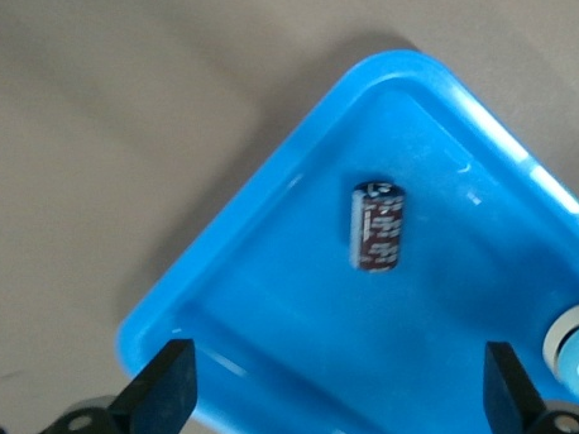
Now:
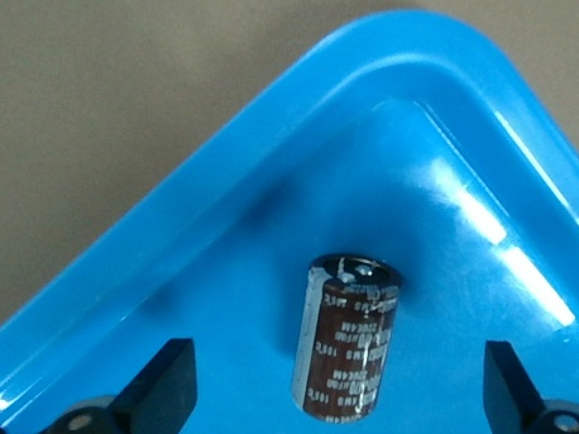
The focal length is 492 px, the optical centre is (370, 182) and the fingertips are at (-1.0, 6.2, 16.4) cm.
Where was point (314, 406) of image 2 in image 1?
[363, 265]
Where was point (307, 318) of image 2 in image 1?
[354, 218]
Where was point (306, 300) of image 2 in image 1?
[352, 208]
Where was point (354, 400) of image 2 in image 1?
[385, 259]
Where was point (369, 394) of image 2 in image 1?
[393, 255]
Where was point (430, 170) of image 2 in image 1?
[415, 128]
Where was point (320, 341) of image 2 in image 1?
[362, 229]
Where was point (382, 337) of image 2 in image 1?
[397, 223]
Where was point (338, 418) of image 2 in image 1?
[376, 269]
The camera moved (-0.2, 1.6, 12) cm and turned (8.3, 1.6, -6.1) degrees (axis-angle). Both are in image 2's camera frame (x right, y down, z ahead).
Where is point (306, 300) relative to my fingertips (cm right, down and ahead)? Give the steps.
Same point in image 1: (352, 208)
Lens distortion: small, but the point shifts too little to triangulate reliably
Estimated depth ≈ 15.2 cm
Right of the camera = (x - centre x) * depth / focal length = (306 - 370) * 15.2 / 492 = -2.0 cm
Down from the camera = (y - centre y) * depth / focal length = (300 - 182) * 15.2 / 492 = 3.6 cm
Offset = (right, down, depth) - fingertips = (-2.0, 3.6, 15.2) - (-1.0, 6.2, 16.4) = (-1.0, -2.6, -1.2) cm
Would closing now pinch that exact spot? no
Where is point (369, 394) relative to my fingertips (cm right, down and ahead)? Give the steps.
Same point in image 1: (393, 255)
Lens distortion: small
Without the rotation = (393, 255) rotated by (-8.3, -1.6, 6.1) degrees = (368, 331)
Shift in y = 331 - 394 = -63 px
Pixels from centre = 331 - 182 = 149 px
Depth = (focal length * move down - pixels from centre * move ahead) / shift = (492 * 1.6 - 149 * 12) / (-63) = (787.2 - 1788) / (-63) = -1000.8 / (-63) = 15.9 cm
Right of the camera = (x - centre x) * depth / focal length = (369 - 370) * 15.9 / 492 = 0.0 cm
Down from the camera = (y - centre y) * depth / focal length = (394 - 182) * 15.9 / 492 = 6.9 cm
Offset = (right, down, depth) - fingertips = (0.0, 6.9, 15.9) - (-1.0, 6.2, 16.4) = (1.0, 0.7, -0.5) cm
Would closing now pinch that exact spot? yes
